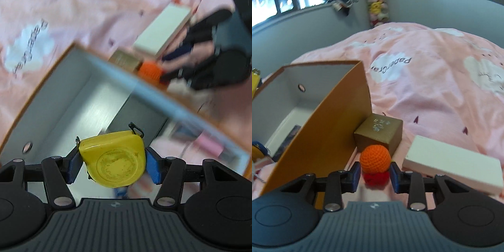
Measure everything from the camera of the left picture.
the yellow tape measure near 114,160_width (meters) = 0.045
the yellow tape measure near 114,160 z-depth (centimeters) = 12.5
